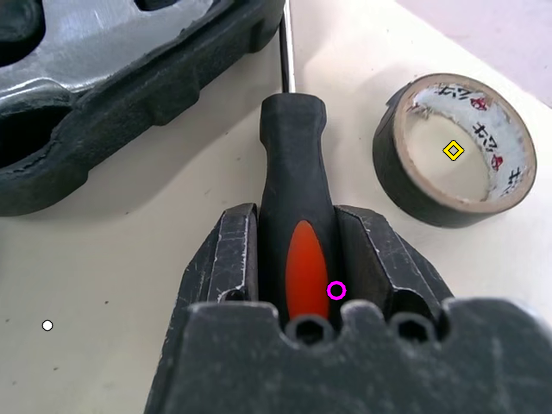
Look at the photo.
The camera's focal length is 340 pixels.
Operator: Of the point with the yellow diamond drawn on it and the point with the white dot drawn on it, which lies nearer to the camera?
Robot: The point with the white dot drawn on it
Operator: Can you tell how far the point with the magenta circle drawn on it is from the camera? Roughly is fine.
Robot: About 8 centimetres
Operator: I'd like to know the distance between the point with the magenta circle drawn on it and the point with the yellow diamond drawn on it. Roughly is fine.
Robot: About 8 centimetres
